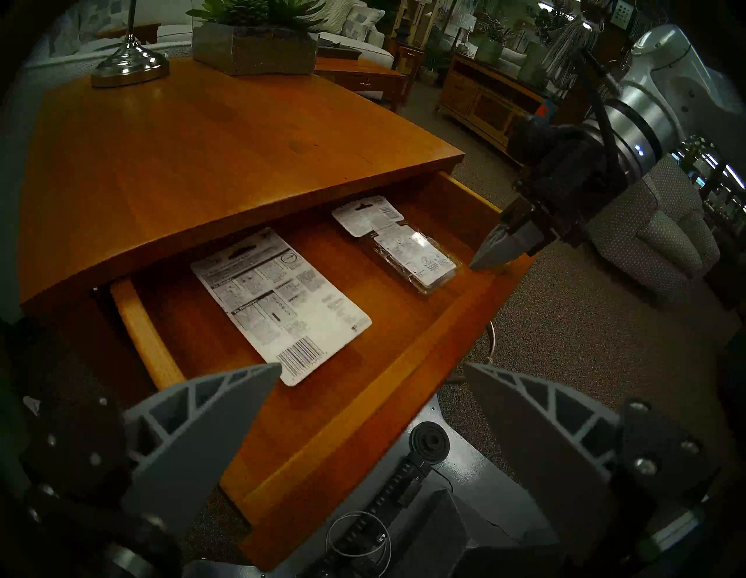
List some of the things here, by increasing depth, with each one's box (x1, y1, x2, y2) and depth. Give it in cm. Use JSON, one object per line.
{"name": "wooden coffee table", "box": [18, 58, 532, 571], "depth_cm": 19.3}
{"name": "white blister card package", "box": [191, 228, 371, 386], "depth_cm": 25.8}
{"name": "clear plastic blister package", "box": [332, 195, 462, 295], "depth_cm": 35.3}
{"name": "rectangular planter box", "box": [192, 22, 317, 75], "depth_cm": 41.2}
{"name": "wooden coffee table", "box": [314, 57, 407, 113], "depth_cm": 156.0}
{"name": "green plant", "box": [476, 13, 512, 44], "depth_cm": 235.2}
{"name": "throw pillow", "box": [341, 6, 386, 42], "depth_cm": 242.2}
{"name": "wooden cabinet", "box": [436, 56, 548, 153], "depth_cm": 251.6}
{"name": "green plant", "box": [423, 27, 451, 71], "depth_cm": 410.9}

